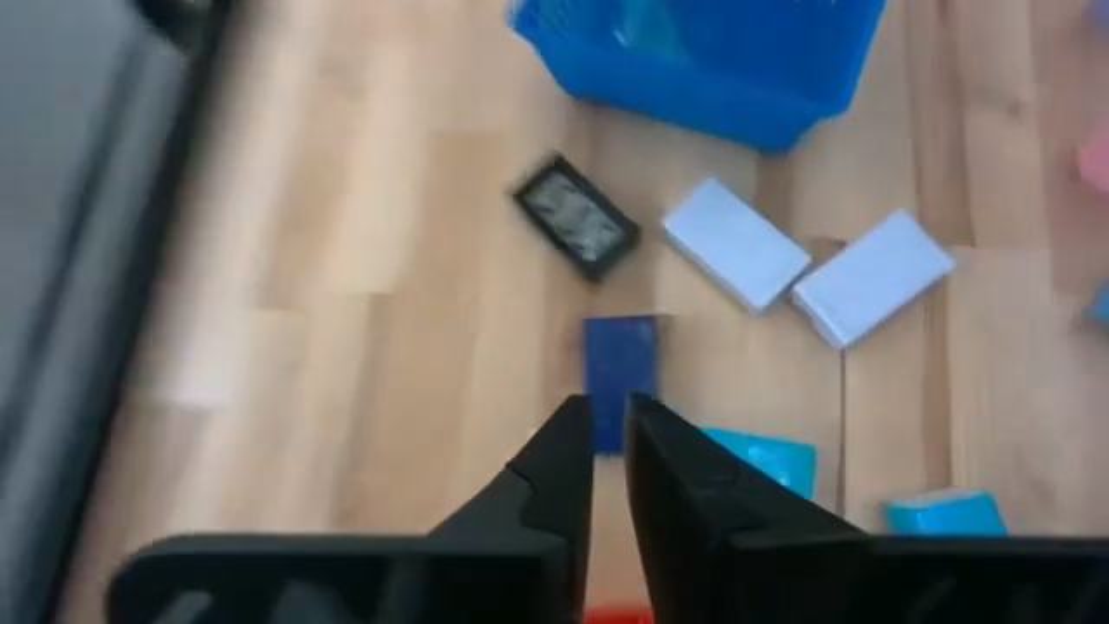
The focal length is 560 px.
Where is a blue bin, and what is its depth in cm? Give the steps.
Location: (733, 68)
Opposite edges: (555, 76), (858, 76)
Size in pixels = 858 - 555 = 303 px
True size ~ 13.7 cm
Depth = focal length * true size / size in pixels = 560 * 13.7 / 303 = 25.3 cm
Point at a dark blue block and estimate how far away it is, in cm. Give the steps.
Location: (621, 338)
Opposite edges: (620, 318), (620, 453)
Size in pixels = 453 - 318 = 135 px
True size ~ 6.0 cm
Depth = focal length * true size / size in pixels = 560 * 6.0 / 135 = 24.9 cm
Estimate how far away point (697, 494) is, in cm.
6.7
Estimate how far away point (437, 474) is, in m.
0.265
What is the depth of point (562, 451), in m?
0.078
